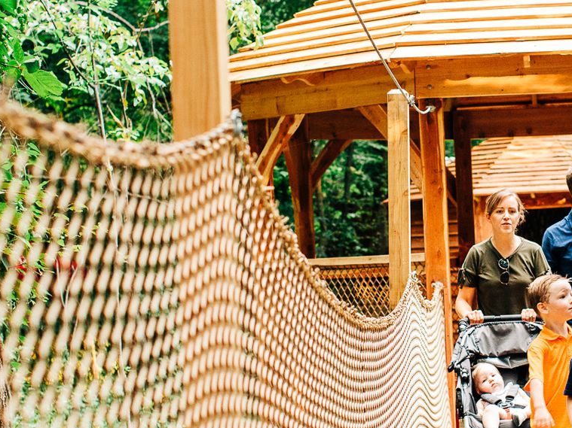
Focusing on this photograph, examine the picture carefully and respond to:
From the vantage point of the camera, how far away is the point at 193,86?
3321 mm

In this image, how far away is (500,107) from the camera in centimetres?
1493

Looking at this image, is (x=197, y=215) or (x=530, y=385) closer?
(x=197, y=215)

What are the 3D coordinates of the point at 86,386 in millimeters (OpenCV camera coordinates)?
(-385, 336, 2501)

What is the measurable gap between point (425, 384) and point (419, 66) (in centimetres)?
464

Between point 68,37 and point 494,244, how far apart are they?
6218mm

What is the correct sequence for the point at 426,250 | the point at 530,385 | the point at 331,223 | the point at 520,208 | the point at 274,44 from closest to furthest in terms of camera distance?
the point at 530,385
the point at 520,208
the point at 426,250
the point at 274,44
the point at 331,223

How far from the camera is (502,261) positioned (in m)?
7.32

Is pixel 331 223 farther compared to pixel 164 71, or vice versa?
pixel 331 223

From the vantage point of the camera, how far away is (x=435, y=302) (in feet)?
28.7

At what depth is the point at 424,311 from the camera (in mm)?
7869

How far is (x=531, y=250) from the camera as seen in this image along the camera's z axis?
7.38 metres

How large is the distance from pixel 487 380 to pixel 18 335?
503 cm

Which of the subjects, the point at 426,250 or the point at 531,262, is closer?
the point at 531,262

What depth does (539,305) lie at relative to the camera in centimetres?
594

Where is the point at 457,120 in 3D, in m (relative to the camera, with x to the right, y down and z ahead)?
(2.05, -1.13, 14.93)

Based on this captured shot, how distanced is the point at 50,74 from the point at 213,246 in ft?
9.52

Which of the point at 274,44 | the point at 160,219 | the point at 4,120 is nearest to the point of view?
the point at 4,120

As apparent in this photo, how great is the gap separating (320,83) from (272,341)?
29.3ft

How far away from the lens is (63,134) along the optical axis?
2.19 metres

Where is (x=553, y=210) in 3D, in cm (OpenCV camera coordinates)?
(501, -6, 2307)

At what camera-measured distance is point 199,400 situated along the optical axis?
2.82m

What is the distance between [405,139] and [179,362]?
5.34 meters
